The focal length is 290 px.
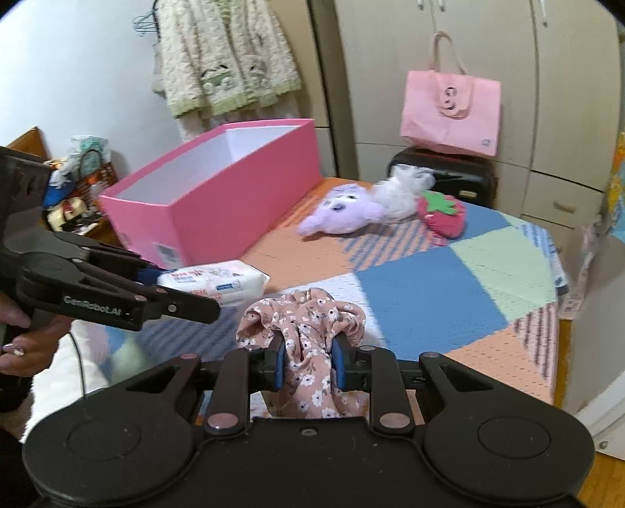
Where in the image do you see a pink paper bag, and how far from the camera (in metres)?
(450,111), 0.711 metres

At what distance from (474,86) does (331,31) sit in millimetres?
632

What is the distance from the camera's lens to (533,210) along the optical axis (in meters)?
0.83

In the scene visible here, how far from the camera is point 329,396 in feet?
0.35

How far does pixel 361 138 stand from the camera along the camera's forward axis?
105.4 cm

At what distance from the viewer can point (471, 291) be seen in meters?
0.25

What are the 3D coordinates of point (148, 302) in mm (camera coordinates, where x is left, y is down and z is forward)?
(91, 17, 149)

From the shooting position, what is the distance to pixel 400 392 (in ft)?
0.22

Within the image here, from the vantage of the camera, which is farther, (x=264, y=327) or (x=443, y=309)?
(x=443, y=309)

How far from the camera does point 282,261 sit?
33.1 cm

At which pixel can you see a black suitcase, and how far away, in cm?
(464, 176), 73.8 cm

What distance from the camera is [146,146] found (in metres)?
1.29

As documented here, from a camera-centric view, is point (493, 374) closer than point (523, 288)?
Yes

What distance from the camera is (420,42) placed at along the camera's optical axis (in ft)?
2.23

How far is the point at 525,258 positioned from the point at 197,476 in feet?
1.19

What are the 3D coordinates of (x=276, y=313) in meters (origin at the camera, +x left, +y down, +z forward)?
(0.015, 0.019, 0.133)

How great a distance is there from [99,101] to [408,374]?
1647mm

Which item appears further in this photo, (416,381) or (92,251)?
(92,251)

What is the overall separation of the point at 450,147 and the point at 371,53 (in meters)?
0.45
